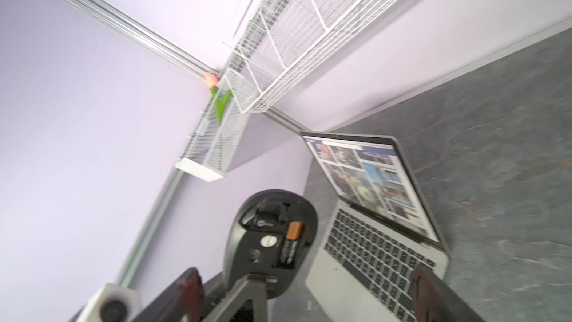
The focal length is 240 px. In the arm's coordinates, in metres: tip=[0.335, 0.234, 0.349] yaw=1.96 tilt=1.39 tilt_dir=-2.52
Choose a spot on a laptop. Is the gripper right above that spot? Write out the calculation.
Laptop: pixel (382, 234)
Going straight down, the gripper lands: below the picture
Gap right in the picture ≈ -0.181 m
Gap up in the picture ≈ 0.205 m
Picture right, in the arm's axes = (cos(yaw), sin(yaw)) = (cos(1.96), sin(1.96)) = (-0.379, 0.925)
Picture up, in the arm's axes = (-sin(yaw), cos(yaw)) = (-0.925, -0.379)
Move = gap right · picture right + gap up · picture up = -0.181 · (-0.379, 0.925) + 0.205 · (-0.925, -0.379) = (-0.121, -0.245) m
New position = tip + move = (0.335, 0.234) + (-0.121, -0.245) = (0.214, -0.011) m
Distance to move = √((-0.121)² + (-0.245)²) = 0.273 m
Lined up (within 0.02 m)? 0.273 ≥ 0.02, so no
